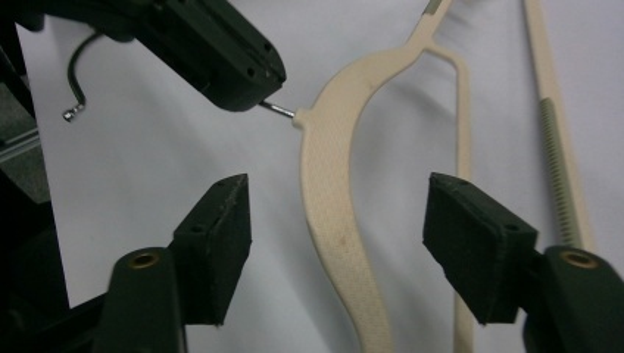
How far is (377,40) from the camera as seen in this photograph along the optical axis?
22.7cm

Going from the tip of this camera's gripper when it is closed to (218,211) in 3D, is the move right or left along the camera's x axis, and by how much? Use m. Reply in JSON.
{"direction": "left", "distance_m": 0.031}

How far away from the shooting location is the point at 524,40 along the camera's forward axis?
213 mm

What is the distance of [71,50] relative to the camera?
0.843ft

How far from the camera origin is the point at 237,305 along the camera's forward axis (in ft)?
0.447

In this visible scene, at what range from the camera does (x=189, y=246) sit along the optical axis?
0.066m

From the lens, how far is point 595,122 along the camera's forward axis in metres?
0.171

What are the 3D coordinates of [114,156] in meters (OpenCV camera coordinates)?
(-0.118, -0.012, 0.190)

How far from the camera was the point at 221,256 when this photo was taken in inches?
2.84

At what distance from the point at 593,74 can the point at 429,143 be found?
4.53 inches

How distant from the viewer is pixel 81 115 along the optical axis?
0.212 meters

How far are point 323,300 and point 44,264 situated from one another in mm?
276

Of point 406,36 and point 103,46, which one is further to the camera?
point 103,46

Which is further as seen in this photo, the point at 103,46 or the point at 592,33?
the point at 103,46

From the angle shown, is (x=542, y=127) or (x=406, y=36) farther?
(x=406, y=36)

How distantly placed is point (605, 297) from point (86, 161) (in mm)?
231

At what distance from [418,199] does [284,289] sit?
0.250 feet

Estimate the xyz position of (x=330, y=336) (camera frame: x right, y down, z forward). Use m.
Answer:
(0.008, 0.063, 0.126)

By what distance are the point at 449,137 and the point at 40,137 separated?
0.252 m

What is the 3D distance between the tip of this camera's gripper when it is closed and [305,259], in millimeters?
46

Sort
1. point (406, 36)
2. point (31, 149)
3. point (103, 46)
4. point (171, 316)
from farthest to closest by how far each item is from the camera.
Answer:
point (31, 149) → point (103, 46) → point (406, 36) → point (171, 316)

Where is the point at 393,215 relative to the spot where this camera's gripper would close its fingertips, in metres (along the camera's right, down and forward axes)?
(0.030, 0.012, 0.040)

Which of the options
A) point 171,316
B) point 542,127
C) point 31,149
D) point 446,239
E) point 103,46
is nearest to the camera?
point 171,316

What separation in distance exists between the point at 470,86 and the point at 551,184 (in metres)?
0.075

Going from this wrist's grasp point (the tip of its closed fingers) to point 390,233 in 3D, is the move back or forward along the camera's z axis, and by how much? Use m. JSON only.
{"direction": "forward", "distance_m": 0.036}

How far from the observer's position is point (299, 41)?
235 millimetres

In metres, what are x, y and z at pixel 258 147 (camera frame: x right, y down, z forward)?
(-0.030, -0.016, 0.183)
